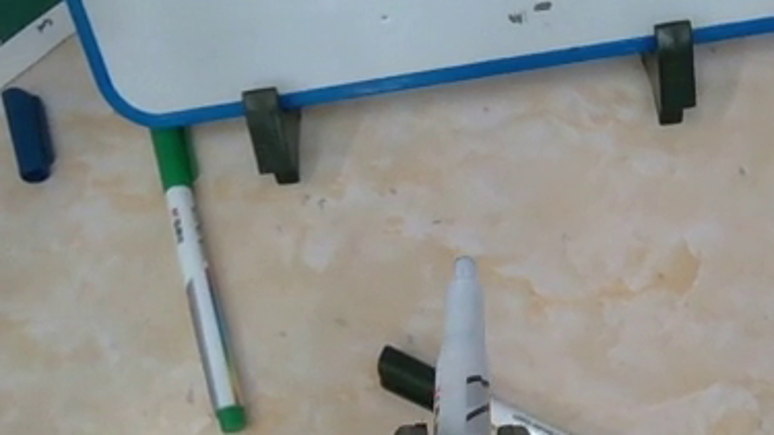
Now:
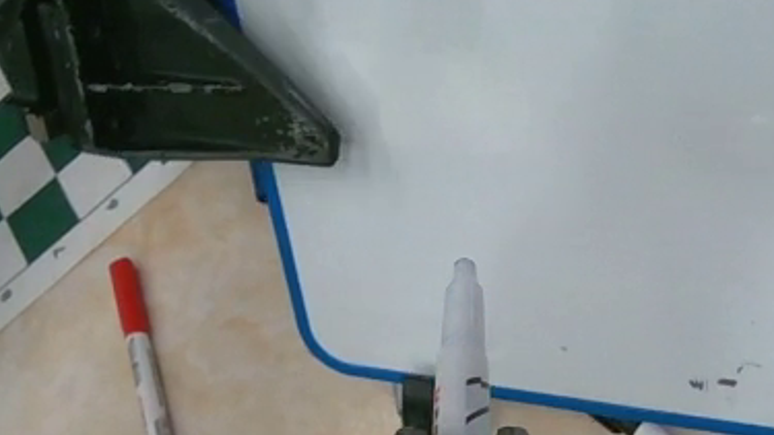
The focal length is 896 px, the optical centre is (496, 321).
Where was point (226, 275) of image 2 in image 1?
out of view
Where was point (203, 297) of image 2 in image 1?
out of view
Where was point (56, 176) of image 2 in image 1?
out of view
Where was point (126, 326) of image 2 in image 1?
out of view
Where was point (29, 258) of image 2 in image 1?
out of view
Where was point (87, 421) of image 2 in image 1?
out of view
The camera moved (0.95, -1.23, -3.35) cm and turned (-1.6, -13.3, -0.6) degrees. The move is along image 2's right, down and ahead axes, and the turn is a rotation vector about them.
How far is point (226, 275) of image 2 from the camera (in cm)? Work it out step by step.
In image 1: out of view, so can't triangulate
Depth by eye ~ 42.5 cm
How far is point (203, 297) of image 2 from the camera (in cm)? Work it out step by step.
In image 1: out of view, so can't triangulate
Depth by eye ~ 42.5 cm
